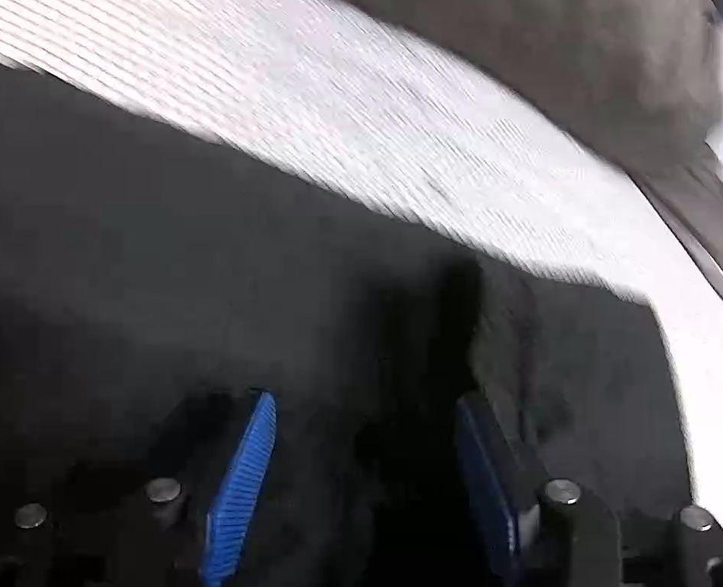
* **the surface at (374, 51) to the surface at (335, 503) dist:** 28.1 centimeters
* **Euclidean the surface at (535, 508)–the surface at (77, 464):** 11.1 centimeters
* **range the surface at (191, 544) to the surface at (367, 489):** 8.9 centimeters
* **nearer the camera, the surface at (77, 464) or the surface at (374, 51):** The surface at (77, 464)
* **distance from camera to the surface at (367, 489):** 14.4 centimeters
* **the surface at (335, 503) z-depth:** 13.6 centimeters
* **closer to camera (the surface at (368, 7) vs the surface at (191, 544)):** The surface at (191, 544)
